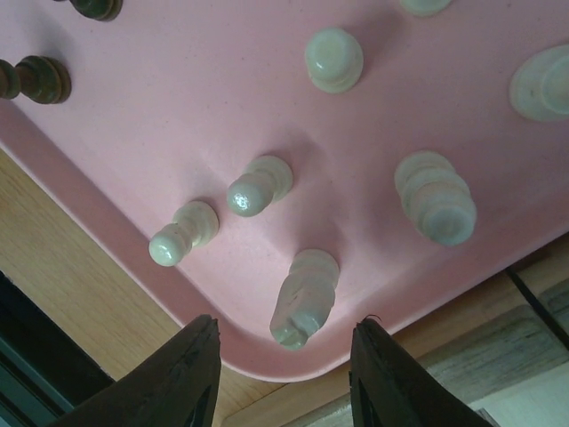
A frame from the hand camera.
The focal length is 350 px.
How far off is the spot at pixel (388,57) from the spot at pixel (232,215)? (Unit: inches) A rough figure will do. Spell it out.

Three inches.

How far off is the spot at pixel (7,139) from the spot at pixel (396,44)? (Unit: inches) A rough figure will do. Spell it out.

Five inches.

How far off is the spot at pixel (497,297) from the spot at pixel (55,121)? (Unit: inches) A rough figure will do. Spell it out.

Six inches.

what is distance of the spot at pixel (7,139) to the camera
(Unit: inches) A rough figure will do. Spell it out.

Five inches.

